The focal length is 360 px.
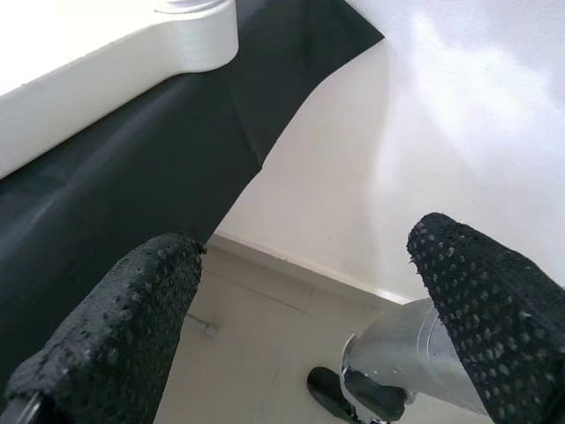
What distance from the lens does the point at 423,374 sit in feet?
1.063

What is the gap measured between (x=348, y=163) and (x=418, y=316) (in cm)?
29.2

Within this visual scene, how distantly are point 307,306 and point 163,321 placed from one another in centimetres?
79.9

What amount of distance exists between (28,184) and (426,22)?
1.253 ft

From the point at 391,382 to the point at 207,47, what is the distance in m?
0.379

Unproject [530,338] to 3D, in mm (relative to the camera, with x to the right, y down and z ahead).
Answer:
(42, 22, 62)

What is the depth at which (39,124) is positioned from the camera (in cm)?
15.4

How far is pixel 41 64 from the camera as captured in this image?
14.6cm

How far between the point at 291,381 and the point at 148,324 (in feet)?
2.666

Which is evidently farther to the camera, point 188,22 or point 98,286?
point 188,22

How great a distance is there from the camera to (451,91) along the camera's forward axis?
0.422m

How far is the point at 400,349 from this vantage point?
352 mm

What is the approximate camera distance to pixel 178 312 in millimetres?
86

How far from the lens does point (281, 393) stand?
79.1 centimetres

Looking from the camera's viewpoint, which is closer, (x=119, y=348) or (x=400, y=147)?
(x=119, y=348)

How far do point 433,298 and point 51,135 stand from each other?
169 mm

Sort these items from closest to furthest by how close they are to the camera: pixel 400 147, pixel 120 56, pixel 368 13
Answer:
pixel 120 56
pixel 368 13
pixel 400 147

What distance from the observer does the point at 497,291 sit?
0.223 ft

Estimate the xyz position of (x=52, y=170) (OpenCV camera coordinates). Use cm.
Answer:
(-10.4, -1.7, 16.1)

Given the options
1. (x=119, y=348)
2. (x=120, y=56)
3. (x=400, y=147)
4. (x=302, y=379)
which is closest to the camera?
(x=119, y=348)

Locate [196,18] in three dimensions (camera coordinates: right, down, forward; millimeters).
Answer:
(-45, -97, 183)

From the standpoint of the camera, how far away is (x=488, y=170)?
481 mm
